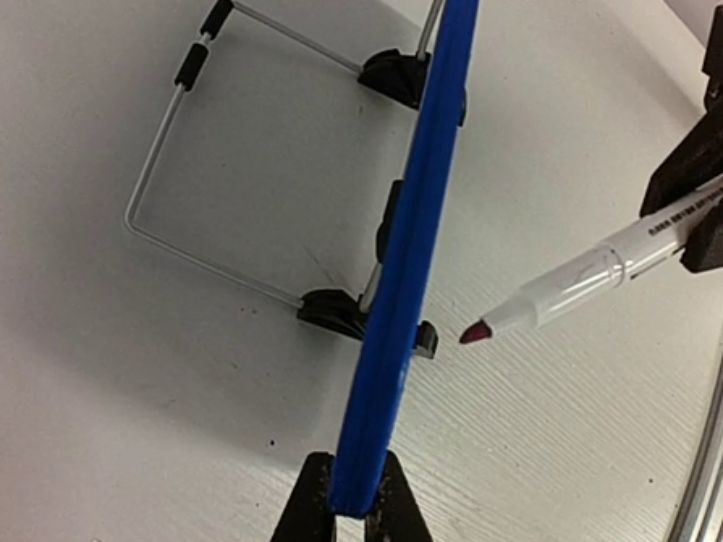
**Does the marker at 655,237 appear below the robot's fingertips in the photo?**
no

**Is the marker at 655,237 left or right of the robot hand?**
right

